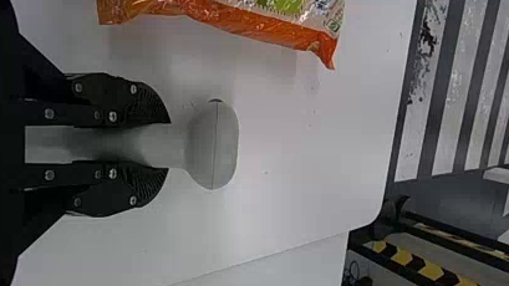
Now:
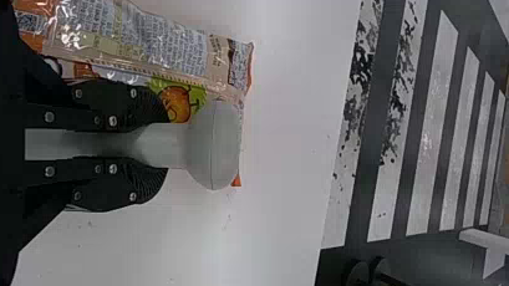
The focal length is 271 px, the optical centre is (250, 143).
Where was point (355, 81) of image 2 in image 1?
hidden
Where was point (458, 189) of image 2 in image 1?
[485, 128]
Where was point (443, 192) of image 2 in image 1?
[470, 131]
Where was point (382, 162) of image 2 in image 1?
[410, 101]
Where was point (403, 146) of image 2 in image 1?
[432, 84]
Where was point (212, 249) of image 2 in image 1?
[301, 145]
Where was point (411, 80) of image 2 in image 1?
[443, 8]
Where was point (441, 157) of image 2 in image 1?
[470, 95]
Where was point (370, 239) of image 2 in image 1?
[397, 179]
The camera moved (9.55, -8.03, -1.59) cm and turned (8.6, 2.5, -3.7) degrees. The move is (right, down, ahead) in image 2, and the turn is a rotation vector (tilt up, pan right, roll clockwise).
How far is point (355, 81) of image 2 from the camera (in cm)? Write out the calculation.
Match in image 1: hidden, so can't triangulate
Depth by eye ≈ 183.0 cm
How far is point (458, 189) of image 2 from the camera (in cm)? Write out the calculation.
Match in image 1: (485, 128)
Lens distortion: small
Corrected for the turn = (485, 128) rotated by (-8.6, -2.5, 3.7) degrees = (466, 183)
Shift in x = 466 - 458 = 8 px, too small to triangulate
Depth by eye ≈ 346.4 cm
